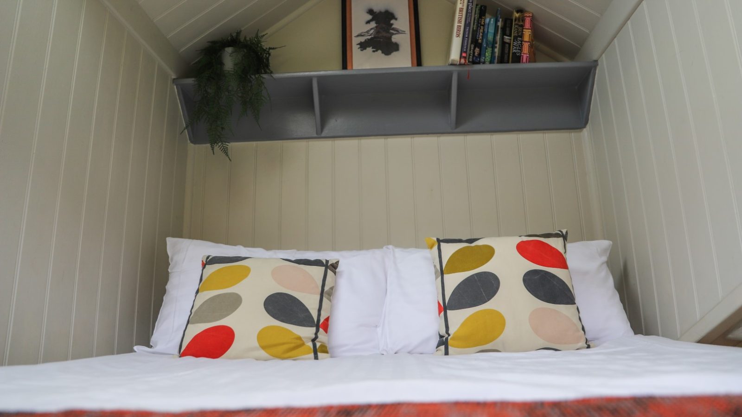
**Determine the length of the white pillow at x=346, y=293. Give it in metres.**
0.641 metres.

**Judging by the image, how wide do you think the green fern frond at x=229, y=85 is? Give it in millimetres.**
275 millimetres.

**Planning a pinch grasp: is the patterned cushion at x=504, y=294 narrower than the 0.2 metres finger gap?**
Nope.

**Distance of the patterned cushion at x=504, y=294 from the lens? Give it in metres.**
1.757 metres.

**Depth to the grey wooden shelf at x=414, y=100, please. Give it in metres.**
2.425 metres.

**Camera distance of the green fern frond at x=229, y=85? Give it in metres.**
2.205 metres.

